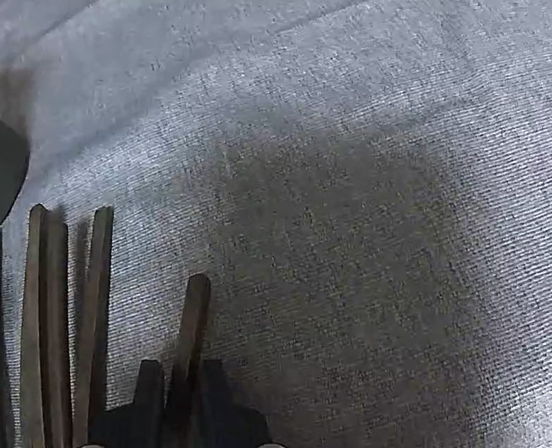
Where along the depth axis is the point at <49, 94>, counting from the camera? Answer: 19.9 cm
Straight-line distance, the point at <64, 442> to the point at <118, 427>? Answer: 6.0 cm
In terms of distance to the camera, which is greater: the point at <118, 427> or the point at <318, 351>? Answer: The point at <318, 351>
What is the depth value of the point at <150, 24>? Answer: 19.9 cm
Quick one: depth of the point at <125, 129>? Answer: 17.1 cm
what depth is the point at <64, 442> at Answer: 11.8 cm
